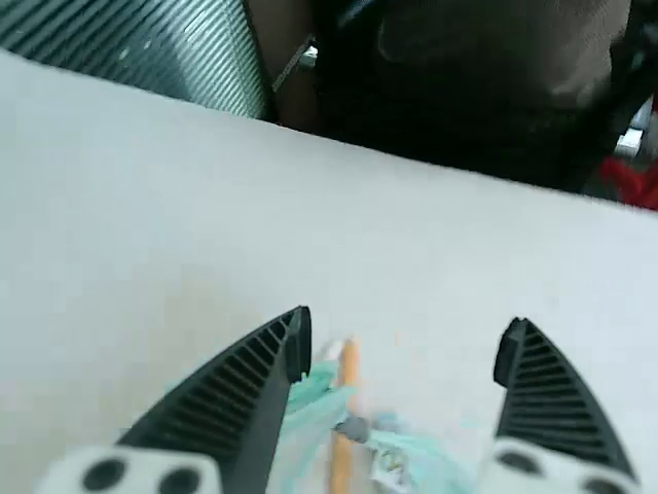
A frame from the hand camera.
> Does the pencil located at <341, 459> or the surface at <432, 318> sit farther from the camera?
surface at <432, 318>
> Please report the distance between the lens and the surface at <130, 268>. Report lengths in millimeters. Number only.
446
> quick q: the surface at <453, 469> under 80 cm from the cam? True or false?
True
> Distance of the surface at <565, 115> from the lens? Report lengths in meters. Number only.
0.592
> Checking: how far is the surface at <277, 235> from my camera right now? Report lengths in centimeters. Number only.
45.7
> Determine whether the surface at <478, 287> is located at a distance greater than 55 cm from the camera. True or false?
False
